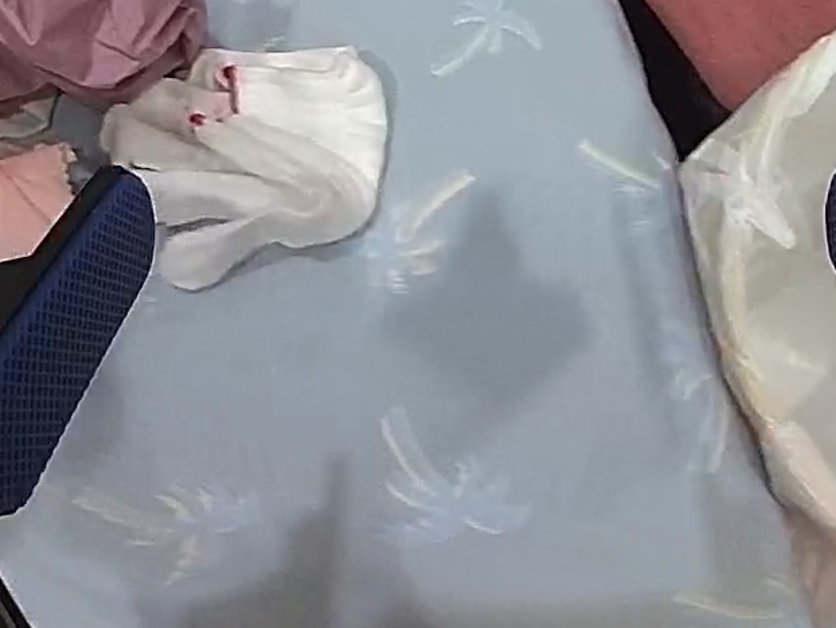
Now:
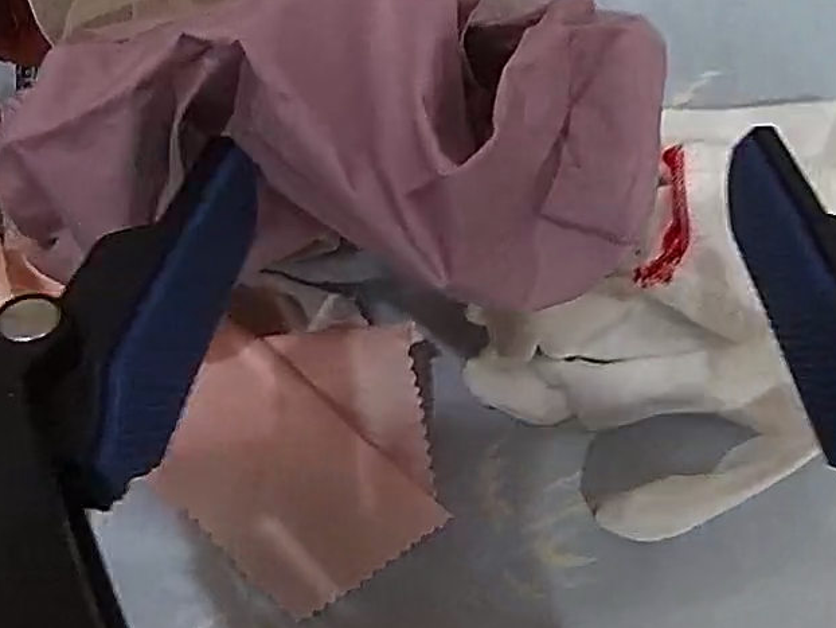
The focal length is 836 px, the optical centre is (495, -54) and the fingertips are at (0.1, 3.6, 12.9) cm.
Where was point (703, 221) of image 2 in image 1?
[247, 108]
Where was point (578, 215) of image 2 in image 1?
[112, 42]
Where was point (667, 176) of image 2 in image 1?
[223, 81]
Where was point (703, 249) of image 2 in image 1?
[242, 121]
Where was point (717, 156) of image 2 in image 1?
[261, 74]
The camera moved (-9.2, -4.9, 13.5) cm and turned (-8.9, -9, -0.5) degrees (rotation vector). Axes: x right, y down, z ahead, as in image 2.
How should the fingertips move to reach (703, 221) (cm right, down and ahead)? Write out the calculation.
In image 1: (247, 108)
Lens distortion: too large to triangulate
Estimated depth ≈ 17.5 cm
Right of the camera ≈ 4.6 cm
Down from the camera ≈ 6.1 cm
From the fingertips = (right, down, depth) − fingertips = (4.6, 6.1, 17.5) − (0.1, 3.6, 12.9) = (4.5, 2.5, 4.6) cm
Would closing now pinch that exact spot? no
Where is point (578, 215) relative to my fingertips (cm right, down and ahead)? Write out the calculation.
In image 1: (112, 42)
Lens distortion: too large to triangulate
Estimated depth ≈ 11.9 cm
Right of the camera ≈ 1.2 cm
Down from the camera ≈ 4.0 cm
From the fingertips = (right, down, depth) − fingertips = (1.2, 4.0, 11.9) − (0.1, 3.6, 12.9) = (1.1, 0.4, -1.0) cm
Would closing now pinch that exact spot? yes
